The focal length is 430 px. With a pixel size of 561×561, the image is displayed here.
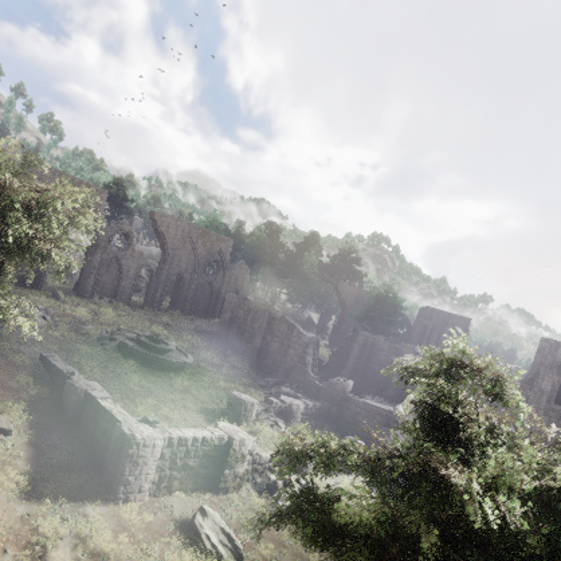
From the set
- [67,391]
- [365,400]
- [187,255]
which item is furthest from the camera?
[187,255]

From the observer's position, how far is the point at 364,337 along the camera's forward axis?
41691 millimetres

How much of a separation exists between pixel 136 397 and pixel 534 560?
64.4 ft

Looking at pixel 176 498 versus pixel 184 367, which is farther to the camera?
pixel 184 367

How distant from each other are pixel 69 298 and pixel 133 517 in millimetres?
24471

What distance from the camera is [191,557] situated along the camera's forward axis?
12.8 m

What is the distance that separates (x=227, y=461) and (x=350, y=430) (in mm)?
16144

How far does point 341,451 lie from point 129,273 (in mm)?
34915

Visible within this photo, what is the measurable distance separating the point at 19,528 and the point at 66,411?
689 centimetres

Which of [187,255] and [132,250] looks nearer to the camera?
[132,250]

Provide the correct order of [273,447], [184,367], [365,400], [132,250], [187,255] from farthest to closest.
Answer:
[187,255] → [132,250] → [365,400] → [184,367] → [273,447]

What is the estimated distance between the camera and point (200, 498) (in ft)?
53.3

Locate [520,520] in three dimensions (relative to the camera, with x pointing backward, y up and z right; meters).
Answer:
(-6.25, -3.51, 3.46)

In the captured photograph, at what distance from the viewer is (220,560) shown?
1323cm

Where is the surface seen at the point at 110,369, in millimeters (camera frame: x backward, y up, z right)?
(-24049, -5295, -9989)

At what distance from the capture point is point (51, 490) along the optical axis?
12756 millimetres

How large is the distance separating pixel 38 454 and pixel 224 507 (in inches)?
291

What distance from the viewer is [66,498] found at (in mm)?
12843

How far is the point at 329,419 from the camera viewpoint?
3187 cm

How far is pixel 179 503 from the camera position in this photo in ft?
50.1

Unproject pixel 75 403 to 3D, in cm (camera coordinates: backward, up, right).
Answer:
(-1718, -525, -871)

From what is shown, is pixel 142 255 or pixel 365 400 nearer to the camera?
pixel 365 400

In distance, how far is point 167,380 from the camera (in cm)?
2615
